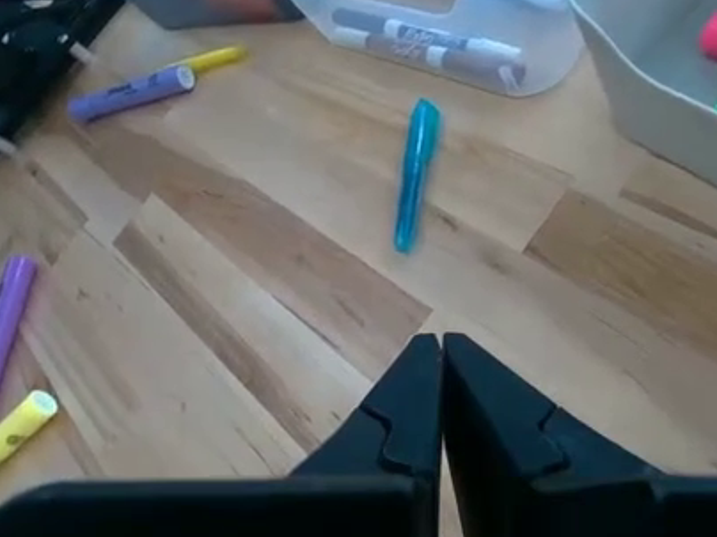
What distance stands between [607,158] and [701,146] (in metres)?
0.051

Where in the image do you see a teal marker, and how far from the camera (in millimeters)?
(416, 178), 293 millimeters

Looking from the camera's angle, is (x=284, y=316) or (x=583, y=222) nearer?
(x=583, y=222)

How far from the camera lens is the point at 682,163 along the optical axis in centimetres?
23.3

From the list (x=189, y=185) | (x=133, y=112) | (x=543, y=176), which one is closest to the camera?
(x=543, y=176)

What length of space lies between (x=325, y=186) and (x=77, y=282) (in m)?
0.196

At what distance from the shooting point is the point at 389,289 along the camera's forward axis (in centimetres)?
28.1

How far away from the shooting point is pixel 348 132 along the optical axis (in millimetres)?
337

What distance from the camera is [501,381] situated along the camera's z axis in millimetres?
81

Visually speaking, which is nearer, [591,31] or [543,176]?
[591,31]

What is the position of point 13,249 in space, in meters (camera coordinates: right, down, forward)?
(-0.266, -0.015, 0.456)

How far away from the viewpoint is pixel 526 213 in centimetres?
26.3

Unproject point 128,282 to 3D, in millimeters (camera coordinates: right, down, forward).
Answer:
(-146, 9, 376)

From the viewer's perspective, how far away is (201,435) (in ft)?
0.984

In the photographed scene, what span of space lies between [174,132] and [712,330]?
14.19 inches

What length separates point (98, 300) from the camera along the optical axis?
0.383 m

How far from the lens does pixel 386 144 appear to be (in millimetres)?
320
